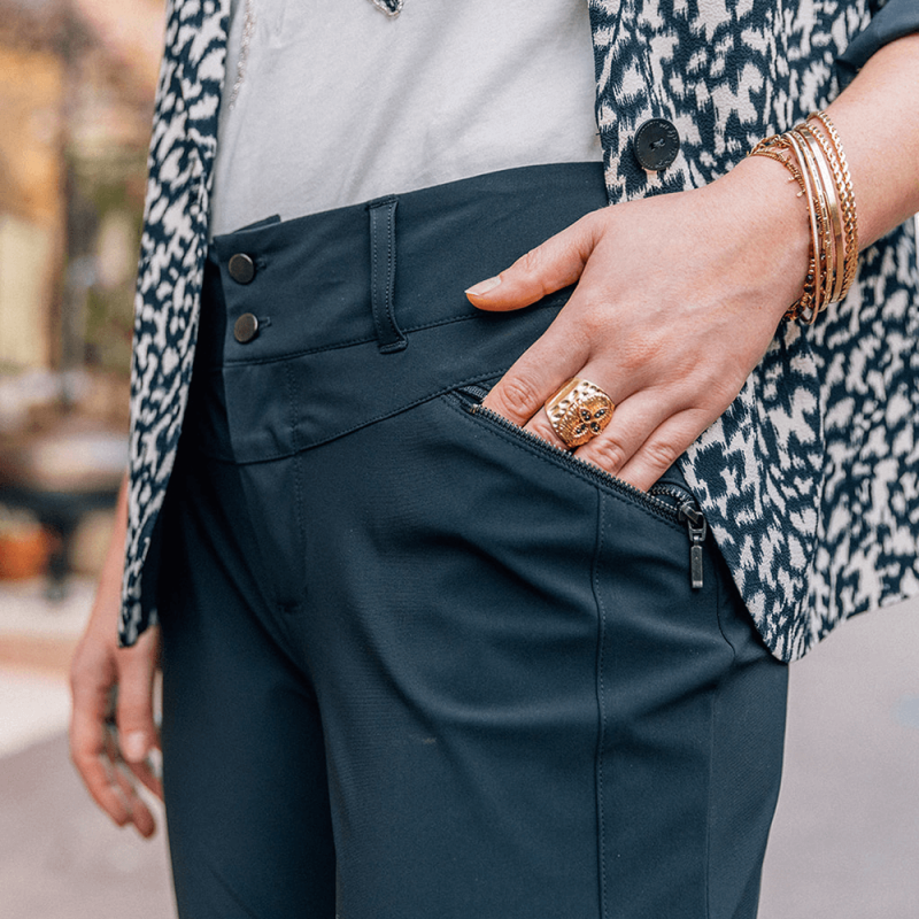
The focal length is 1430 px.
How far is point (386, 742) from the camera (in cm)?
50.2
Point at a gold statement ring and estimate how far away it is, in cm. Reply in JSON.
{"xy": [579, 411], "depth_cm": 48.5}
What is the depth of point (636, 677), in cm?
48.6
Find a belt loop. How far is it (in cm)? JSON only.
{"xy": [384, 273], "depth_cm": 50.5}
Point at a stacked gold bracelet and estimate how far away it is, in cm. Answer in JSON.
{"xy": [823, 208], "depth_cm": 48.4}
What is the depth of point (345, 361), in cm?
51.5
